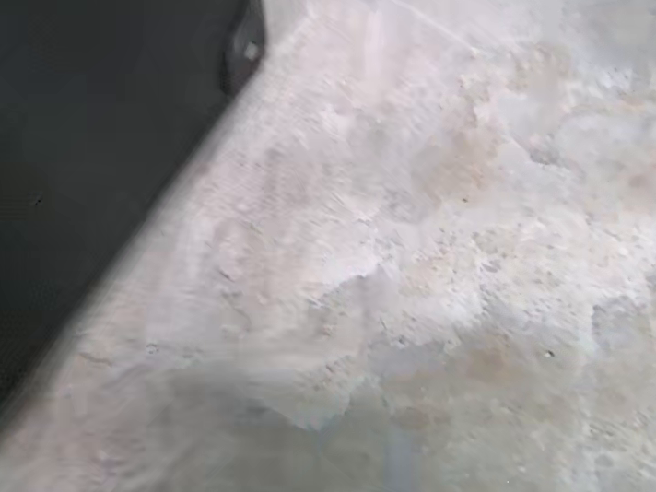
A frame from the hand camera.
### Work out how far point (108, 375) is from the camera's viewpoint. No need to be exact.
20cm, roughly.

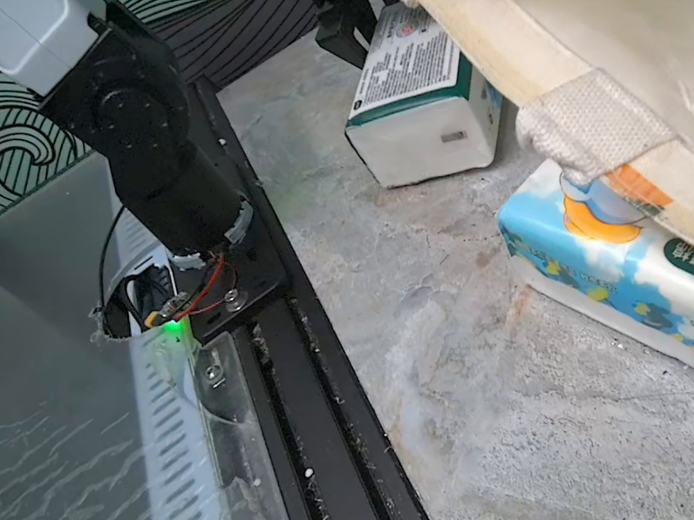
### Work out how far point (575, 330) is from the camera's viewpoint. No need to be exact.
28cm, roughly.

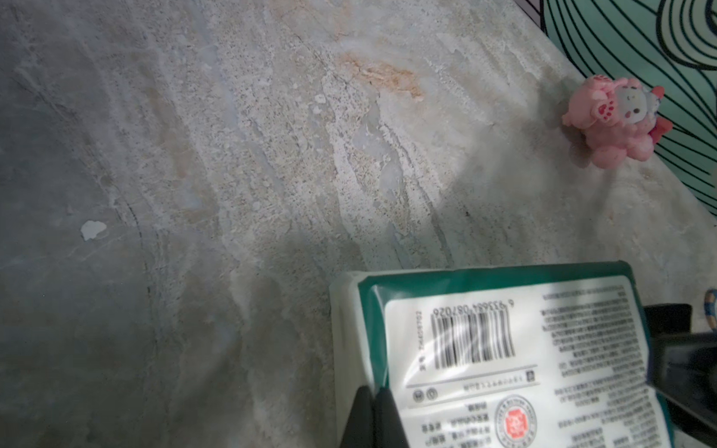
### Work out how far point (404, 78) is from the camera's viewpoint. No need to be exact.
19cm, roughly.

